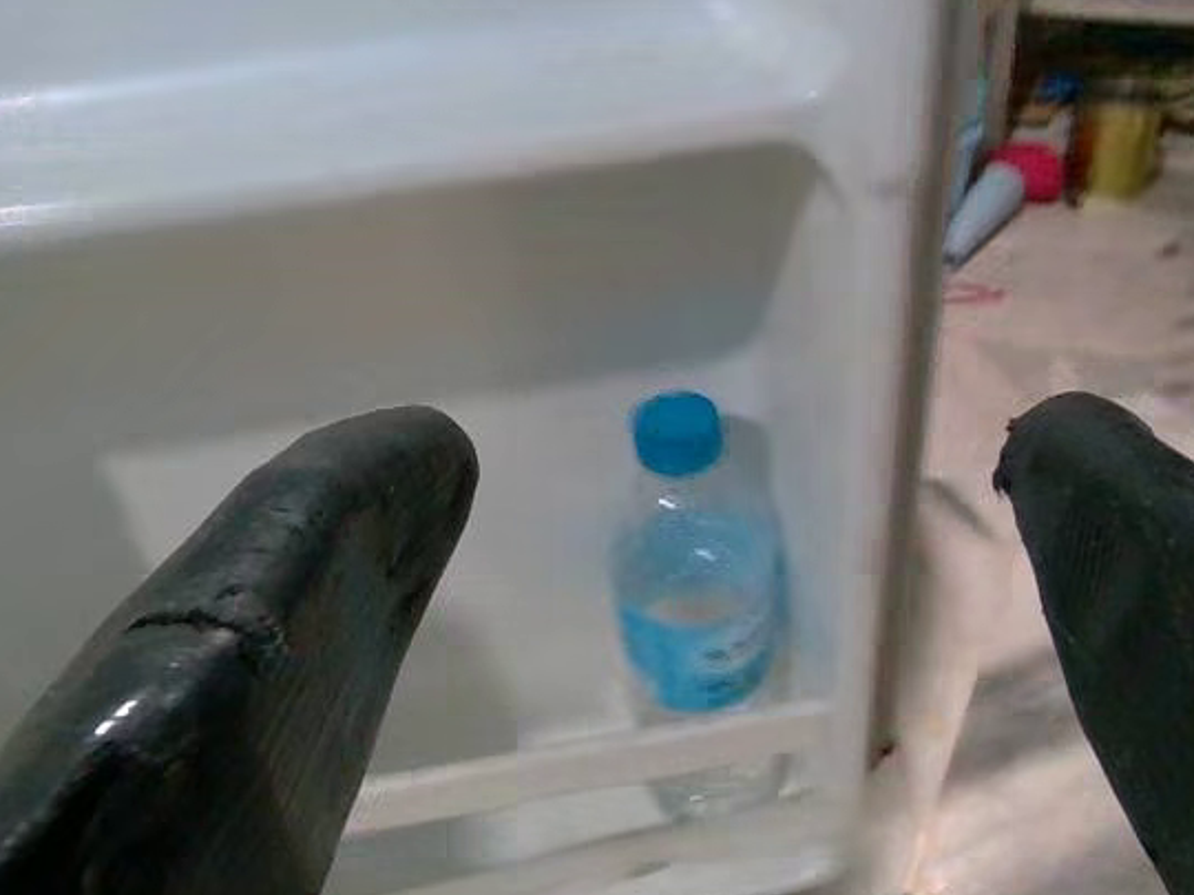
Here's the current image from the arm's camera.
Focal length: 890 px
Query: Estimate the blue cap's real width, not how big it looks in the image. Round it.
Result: ~0.03 meters
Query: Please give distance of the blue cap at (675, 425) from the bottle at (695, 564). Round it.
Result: ~0.06 meters
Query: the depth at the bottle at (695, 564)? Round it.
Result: ~0.32 meters
